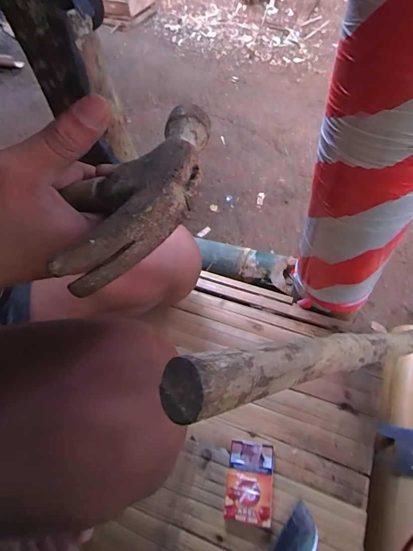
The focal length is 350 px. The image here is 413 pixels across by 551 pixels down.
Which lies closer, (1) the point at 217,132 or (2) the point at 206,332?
(2) the point at 206,332

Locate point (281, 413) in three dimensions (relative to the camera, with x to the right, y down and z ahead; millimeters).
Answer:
(100, 185, 472)

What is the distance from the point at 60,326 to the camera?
249 millimetres

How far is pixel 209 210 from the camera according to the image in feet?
5.82

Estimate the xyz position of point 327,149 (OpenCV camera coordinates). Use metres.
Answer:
(0.115, -0.120, 0.335)

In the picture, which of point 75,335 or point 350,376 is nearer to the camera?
point 75,335

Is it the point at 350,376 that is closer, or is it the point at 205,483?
the point at 205,483

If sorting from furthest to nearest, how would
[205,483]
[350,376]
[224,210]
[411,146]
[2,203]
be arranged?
[224,210], [350,376], [205,483], [411,146], [2,203]

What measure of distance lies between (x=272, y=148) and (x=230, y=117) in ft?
1.25

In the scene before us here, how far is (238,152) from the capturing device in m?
1.96

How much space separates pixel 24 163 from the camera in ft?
0.57

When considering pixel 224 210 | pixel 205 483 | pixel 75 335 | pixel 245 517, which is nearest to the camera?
pixel 75 335

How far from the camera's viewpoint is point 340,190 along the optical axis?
35.0 cm

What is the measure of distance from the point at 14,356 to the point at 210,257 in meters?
0.45

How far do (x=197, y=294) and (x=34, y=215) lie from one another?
42.3cm

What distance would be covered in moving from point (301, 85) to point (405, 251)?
136.5 centimetres

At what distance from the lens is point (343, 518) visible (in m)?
0.40

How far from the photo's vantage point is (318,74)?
228.5 cm

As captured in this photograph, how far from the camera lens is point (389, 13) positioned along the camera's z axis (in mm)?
221

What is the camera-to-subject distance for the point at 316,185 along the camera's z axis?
37.8cm

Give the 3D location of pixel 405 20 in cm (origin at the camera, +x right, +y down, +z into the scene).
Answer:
(12.2, -15.6, 21.6)

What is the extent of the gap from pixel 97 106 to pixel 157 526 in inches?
17.97

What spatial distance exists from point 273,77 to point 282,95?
0.20m
